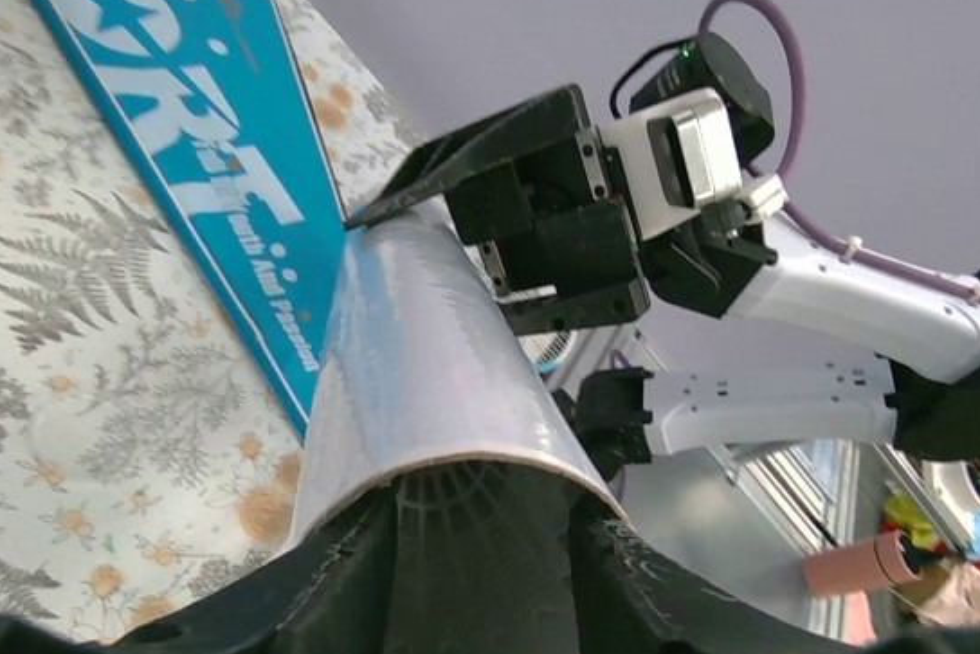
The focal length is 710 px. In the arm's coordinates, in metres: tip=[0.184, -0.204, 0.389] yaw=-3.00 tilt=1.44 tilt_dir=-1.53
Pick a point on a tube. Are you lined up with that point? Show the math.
Tube: pixel (422, 364)
Where the gripper would land, going straight down: (408, 541)
Gap right in the picture ≈ -0.015 m
Gap up in the picture ≈ 0.030 m
Picture right, in the arm's axes = (cos(yaw), sin(yaw)) = (cos(-3.00), sin(-3.00)) = (-0.990, -0.141)
Picture up, in the arm's axes = (-sin(yaw), cos(yaw)) = (0.141, -0.990)
Move = gap right · picture right + gap up · picture up = -0.015 · (-0.990, -0.141) + 0.030 · (0.141, -0.990) = (0.019, -0.028) m
Target = tip + move = (0.184, -0.204) + (0.019, -0.028) = (0.203, -0.232) m
Length of the move = √(0.019² + (-0.028)²) = 0.034 m
Lined up (within 0.02 m)? 0.034 ≥ 0.02, so no
